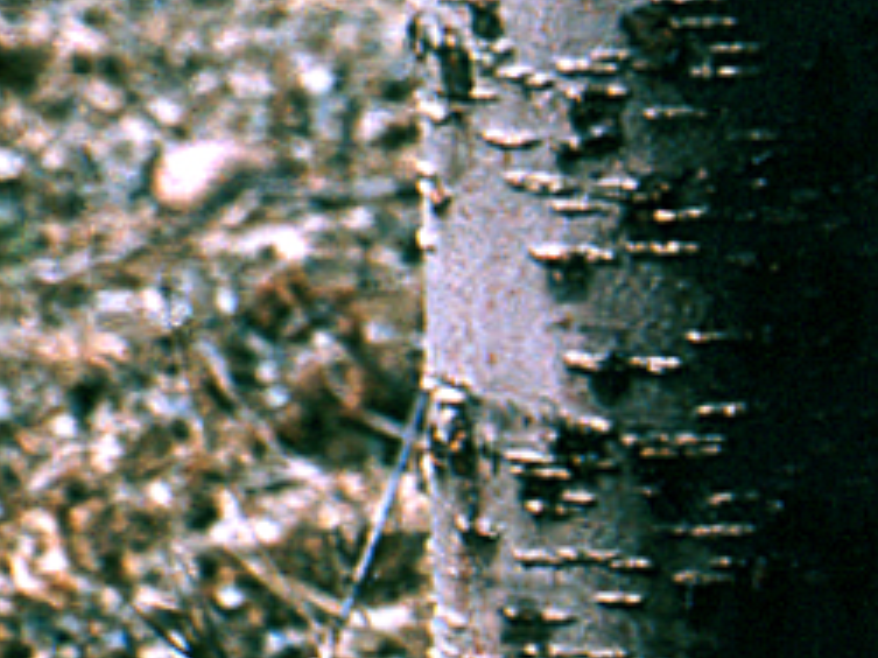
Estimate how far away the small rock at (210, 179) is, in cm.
388.5
